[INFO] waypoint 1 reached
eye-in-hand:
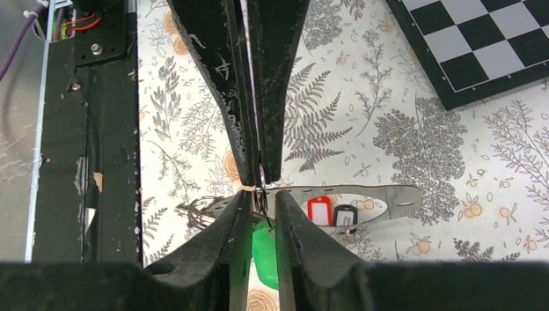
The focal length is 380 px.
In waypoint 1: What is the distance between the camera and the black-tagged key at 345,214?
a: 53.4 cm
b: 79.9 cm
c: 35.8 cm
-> c
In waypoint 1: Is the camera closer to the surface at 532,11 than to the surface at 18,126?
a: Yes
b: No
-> a
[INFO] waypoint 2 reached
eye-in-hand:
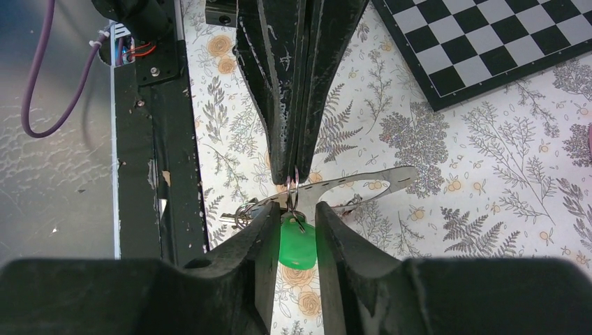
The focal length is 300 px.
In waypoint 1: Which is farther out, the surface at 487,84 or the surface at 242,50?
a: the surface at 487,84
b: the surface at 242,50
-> a
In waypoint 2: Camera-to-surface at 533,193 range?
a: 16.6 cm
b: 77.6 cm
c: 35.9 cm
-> c
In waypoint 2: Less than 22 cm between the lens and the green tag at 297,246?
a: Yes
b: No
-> a
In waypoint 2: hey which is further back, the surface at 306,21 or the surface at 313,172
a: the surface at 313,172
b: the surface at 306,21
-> a
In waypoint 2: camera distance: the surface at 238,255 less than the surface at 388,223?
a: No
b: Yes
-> b
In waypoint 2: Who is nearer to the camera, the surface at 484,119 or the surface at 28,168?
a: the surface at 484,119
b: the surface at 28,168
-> a
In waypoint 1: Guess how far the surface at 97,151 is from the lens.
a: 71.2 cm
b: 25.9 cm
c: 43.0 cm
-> c
